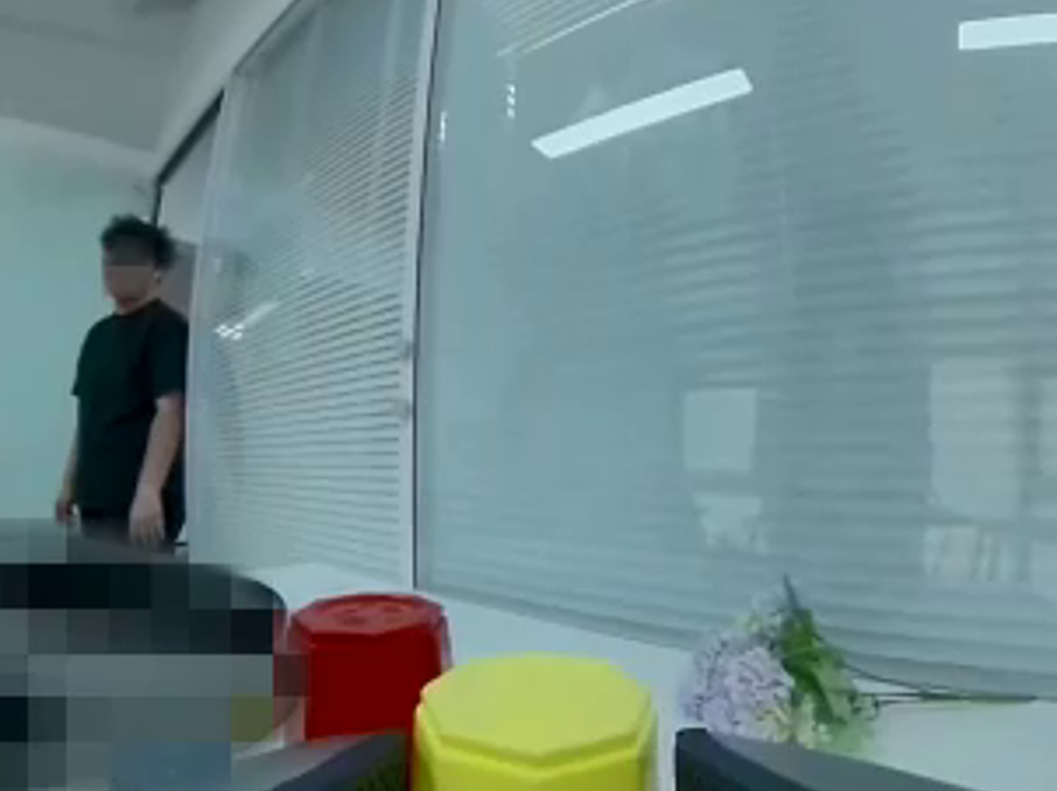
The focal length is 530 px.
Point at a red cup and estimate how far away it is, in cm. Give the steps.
Position in the image: (369, 652)
Opposite edges: (303, 669), (450, 663)
Apparent span = √((450 − 303)² + (669 − 663)²) = 147 px
Physical span ≈ 4.2 cm
Distance from the camera = focal length × physical span / apparent span = 530 × 4.2 / 147 = 15.1 cm
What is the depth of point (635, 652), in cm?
53.2
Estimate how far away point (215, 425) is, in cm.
129.6
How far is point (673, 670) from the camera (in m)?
0.48
